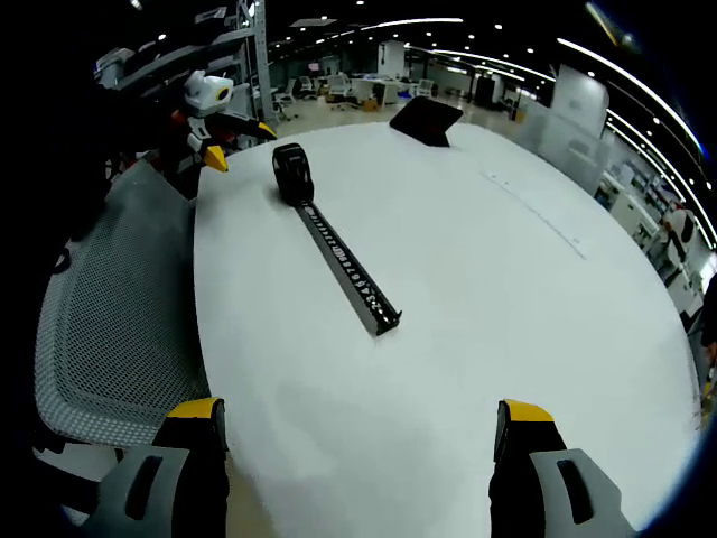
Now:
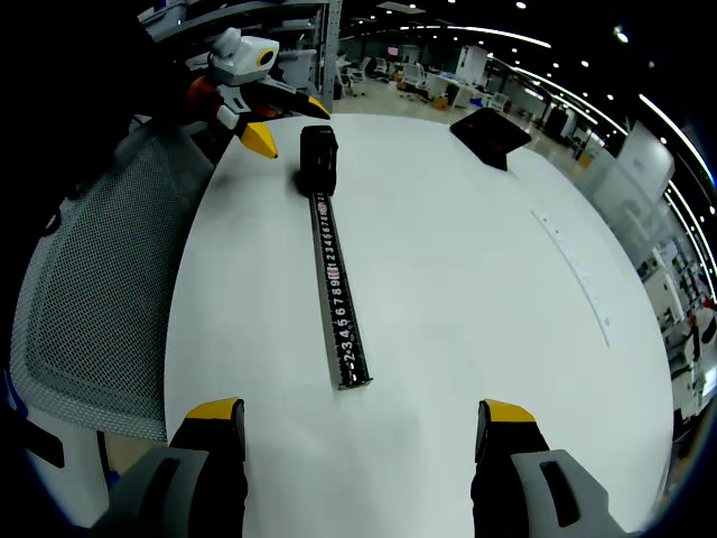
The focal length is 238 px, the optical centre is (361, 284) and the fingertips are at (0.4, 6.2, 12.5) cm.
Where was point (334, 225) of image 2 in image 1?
[325, 221]
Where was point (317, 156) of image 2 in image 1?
[295, 170]
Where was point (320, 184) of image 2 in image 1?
[301, 193]
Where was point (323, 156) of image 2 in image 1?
[299, 168]
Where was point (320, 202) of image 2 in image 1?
[306, 206]
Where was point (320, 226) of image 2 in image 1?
[315, 225]
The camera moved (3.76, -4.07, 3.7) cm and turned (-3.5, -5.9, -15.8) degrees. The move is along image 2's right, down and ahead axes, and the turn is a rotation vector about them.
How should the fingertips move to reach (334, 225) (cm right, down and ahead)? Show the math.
Match in image 1: (325, 221)
Lens distortion: small
With the camera's turn undone = (325, 221) rotated by (3.5, 5.9, 15.8) degrees = (370, 202)
Parallax in x = 370 - 334 = 36 px
Pixels from centre = 370 - 361 = 9 px
Depth = (focal length * move right - pixels from centre * move ahead) / parallax = (238 * 3.76 - 9 * 3.7) / 36 = (894.88 - 33.3) / 36 = 861.58 / 36 = 23.9 cm
Right of the camera = (x - centre x) * depth / focal length = (334 - 361) * 23.9 / 238 = -2.7 cm
Down from the camera = (y - centre y) * depth / focal length = (225 - 284) * 23.9 / 238 = -5.9 cm
From the fingertips = (right, down, depth) - fingertips = (-2.7, -5.9, 23.9) - (0.4, 6.2, 12.5) = (-3.1, -12.1, 11.4) cm
Is that point where the fingertips would close? no
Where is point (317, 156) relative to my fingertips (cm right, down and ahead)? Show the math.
Match in image 1: (295, 170)
Lens distortion: significant, but it mostly cancels in the depth
With the camera's turn undone = (295, 170) rotated by (3.5, 5.9, 15.8) degrees = (354, 143)
Parallax in x = 354 - 317 = 37 px
Pixels from centre = 354 - 361 = -7 px
Depth = (focal length * move right - pixels from centre * move ahead) / parallax = (238 * 3.76 - (-7) * 3.7) / 37 = (894.88 - (-25.9)) / 37 = 920.78 / 37 = 24.9 cm
Right of the camera ~ -5.2 cm
Down from the camera ~ -15.2 cm
From the fingertips = (right, down, depth) - fingertips = (-5.2, -15.2, 24.9) - (0.4, 6.2, 12.5) = (-5.6, -21.4, 12.4) cm
Is that point where the fingertips would close? no
